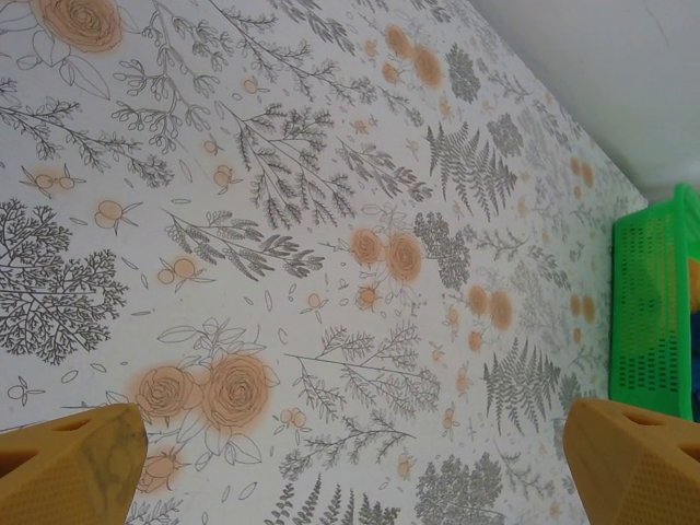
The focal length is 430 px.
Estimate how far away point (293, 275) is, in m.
0.29
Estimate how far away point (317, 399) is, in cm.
28.6
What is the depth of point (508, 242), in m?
0.47
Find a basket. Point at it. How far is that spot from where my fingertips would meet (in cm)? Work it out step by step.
Where the fingertips would meet: at (354, 423), depth ≈ 9.3 cm
Basket: at (651, 307), depth ≈ 55.7 cm
Forward = object depth - fingertip depth = 55.7 - 9.3 = 46.4 cm
Right of the fingertips ≈ 39.8 cm
Down from the fingertips ≈ 2.4 cm
Straight-line distance = √(forward² + right² + down²) = √(46.4² + 39.8² + 2.4²) = 61.2 cm
